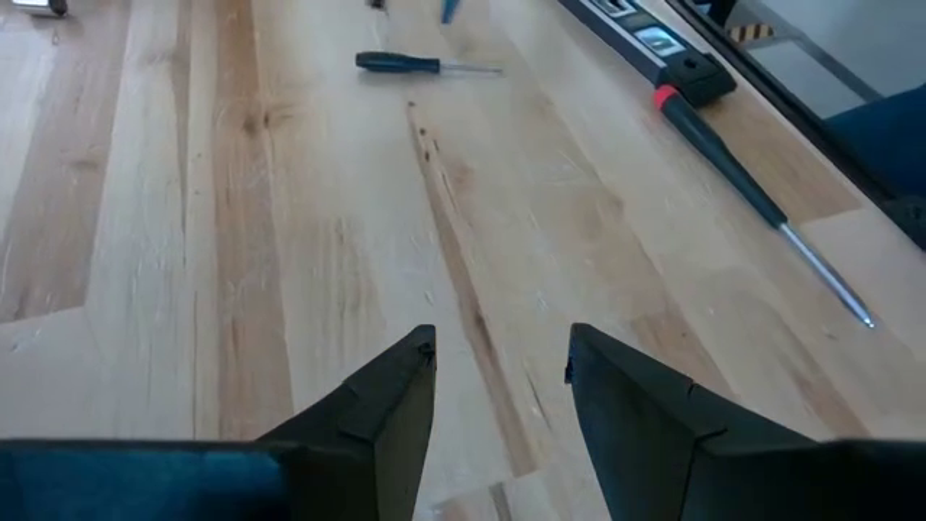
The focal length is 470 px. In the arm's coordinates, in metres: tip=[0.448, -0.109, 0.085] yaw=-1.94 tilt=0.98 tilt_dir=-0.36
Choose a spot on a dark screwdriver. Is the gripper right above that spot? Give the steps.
Dark screwdriver: at (420, 64)
Where the gripper would land: (495, 450)
Gap right in the image ≈ -0.043 m
Gap up in the image ≈ 0.243 m
Image right, in the arm's axes = (cos(yaw), sin(yaw)) = (cos(-1.94), sin(-1.94)) = (-0.361, -0.933)
Image up, in the arm's axes = (-sin(yaw), cos(yaw)) = (0.933, -0.361)
Move = gap right · image right + gap up · image up = -0.043 · (-0.361, -0.933) + 0.243 · (0.933, -0.361) = (0.242, -0.048) m
New position = tip + move = (0.448, -0.109) + (0.242, -0.048) = (0.690, -0.157) m
Distance to move = √(0.242² + (-0.048)²) = 0.247 m
Lined up (within 0.02 m)? 0.247 ≥ 0.02, so no
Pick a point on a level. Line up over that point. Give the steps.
Level: at (653, 35)
Where the gripper would land: (495, 450)
Gap right in the image ≈ 0.116 m
Gap up in the image ≈ 0.268 m
Image right, in the arm's axes = (cos(yaw), sin(yaw)) = (cos(-1.94), sin(-1.94)) = (-0.361, -0.933)
Image up, in the arm's axes = (-sin(yaw), cos(yaw)) = (0.933, -0.361)
Move = gap right · image right + gap up · image up = 0.116 · (-0.361, -0.933) + 0.268 · (0.933, -0.361) = (0.208, -0.205) m
New position = tip + move = (0.448, -0.109) + (0.208, -0.205) = (0.656, -0.314) m
Distance to move = √(0.208² + (-0.205)²) = 0.292 m
Lined up before moving (within 0.02 m)? 0.292 ≥ 0.02, so no
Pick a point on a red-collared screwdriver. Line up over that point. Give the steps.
Red-collared screwdriver: at (753, 188)
Where the gripper would land: (495, 450)
Gap right in the image ≈ 0.144 m
Gap up in the image ≈ 0.133 m
Image right, in the arm's axes = (cos(yaw), sin(yaw)) = (cos(-1.94), sin(-1.94)) = (-0.361, -0.933)
Image up, in the arm's axes = (-sin(yaw), cos(yaw)) = (0.933, -0.361)
Move = gap right · image right + gap up · image up = 0.144 · (-0.361, -0.933) + 0.133 · (0.933, -0.361) = (0.072, -0.182) m
New position = tip + move = (0.448, -0.109) + (0.072, -0.182) = (0.520, -0.291) m
Distance to move = √(0.072² + (-0.182)²) = 0.196 m
Lined up before moving (within 0.02 m)? 0.196 ≥ 0.02, so no
